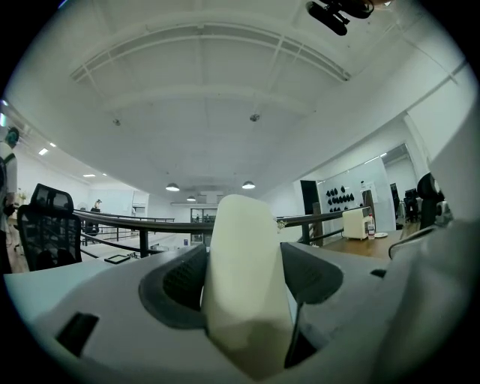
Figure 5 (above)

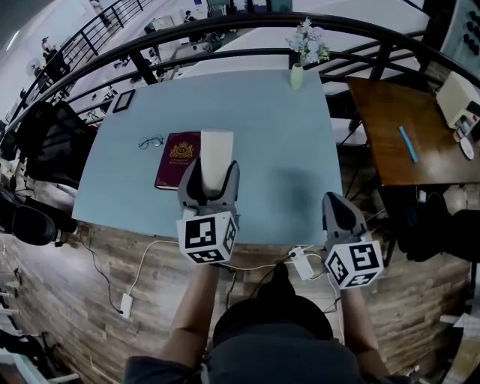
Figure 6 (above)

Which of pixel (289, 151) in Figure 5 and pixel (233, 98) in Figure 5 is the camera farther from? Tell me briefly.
Pixel (289, 151) in Figure 5 is deeper.
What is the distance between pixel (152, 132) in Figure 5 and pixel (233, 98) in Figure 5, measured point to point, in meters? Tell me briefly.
About 2.38 m, straight-line.
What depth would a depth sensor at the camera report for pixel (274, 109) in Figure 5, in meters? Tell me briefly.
Depth: 2.38 m.
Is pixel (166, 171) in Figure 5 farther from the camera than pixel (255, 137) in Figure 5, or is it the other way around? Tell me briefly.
The more distant is pixel (166, 171) in Figure 5.
